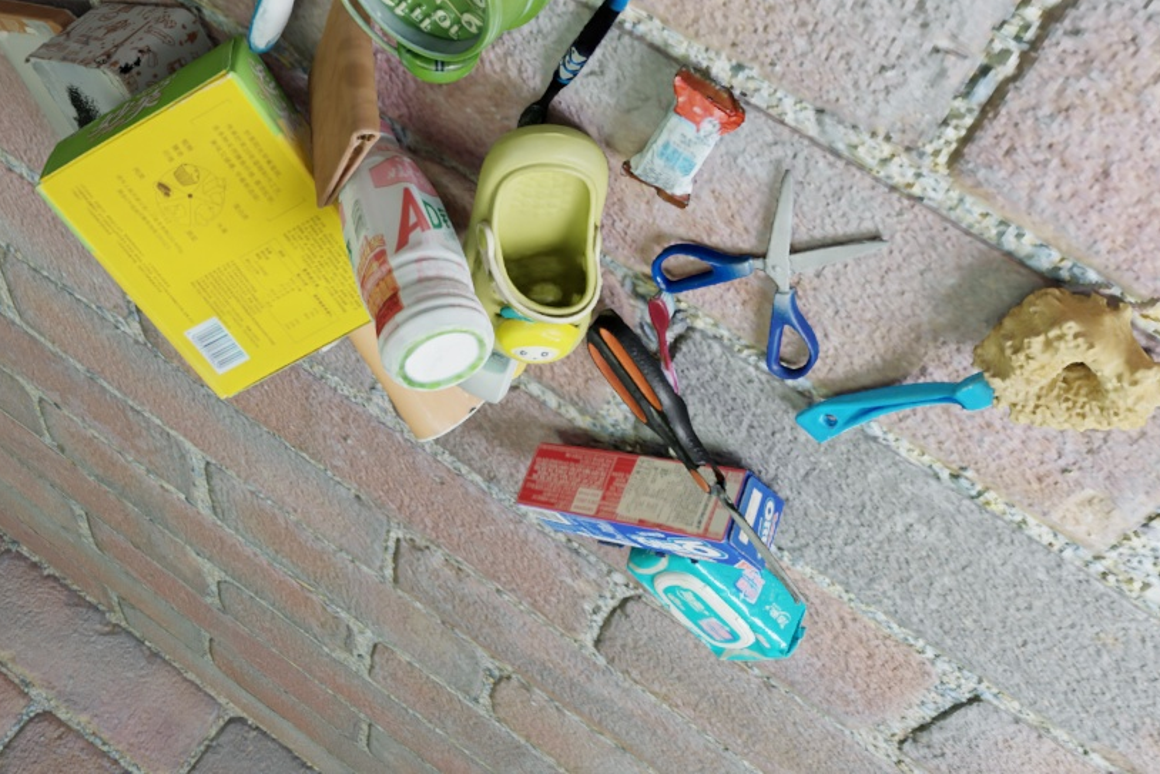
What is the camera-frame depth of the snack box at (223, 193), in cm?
89.7
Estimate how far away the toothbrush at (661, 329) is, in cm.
88.1
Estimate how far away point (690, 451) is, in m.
0.857
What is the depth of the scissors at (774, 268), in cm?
75.4
